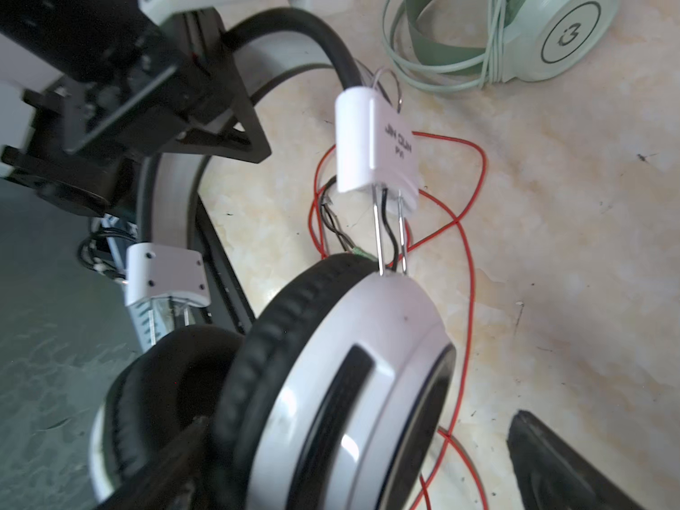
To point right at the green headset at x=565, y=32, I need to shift 7 in right and 5 in up.
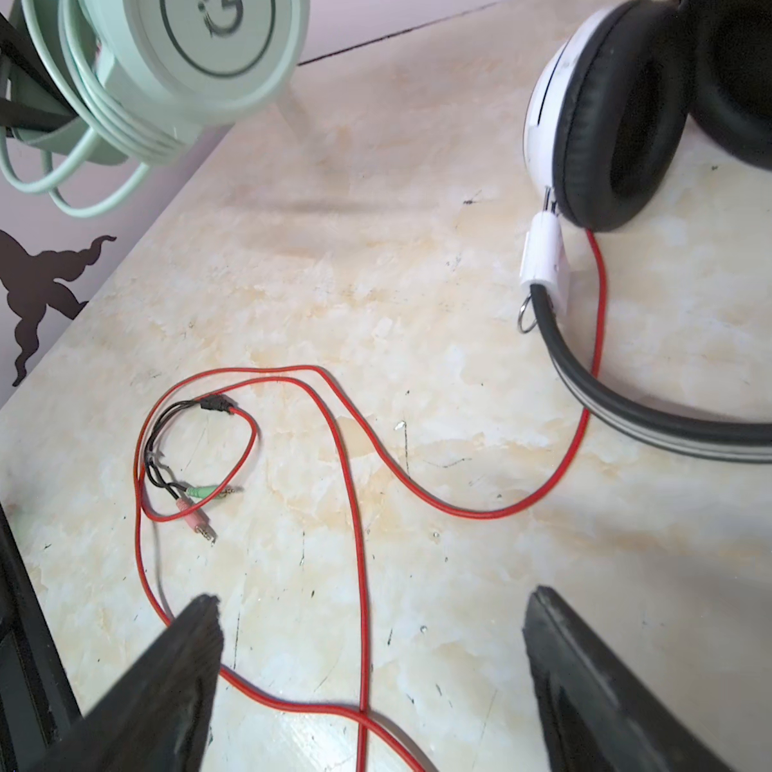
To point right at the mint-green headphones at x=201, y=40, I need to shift 3 in left and 5 in up.
